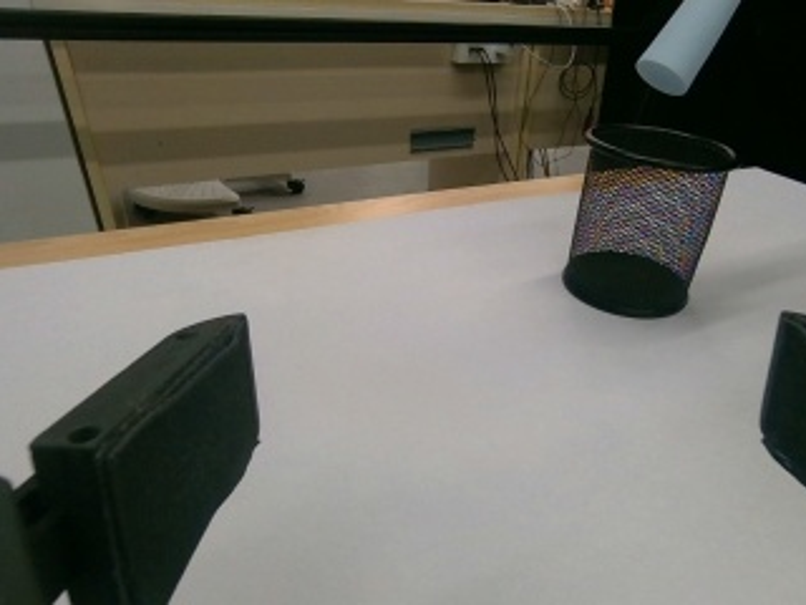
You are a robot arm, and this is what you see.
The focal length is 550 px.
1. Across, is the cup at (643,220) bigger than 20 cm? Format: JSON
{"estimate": false}
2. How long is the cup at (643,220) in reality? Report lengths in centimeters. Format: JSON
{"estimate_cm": 12.2}
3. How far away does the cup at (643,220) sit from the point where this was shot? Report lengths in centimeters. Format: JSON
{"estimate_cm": 31.5}
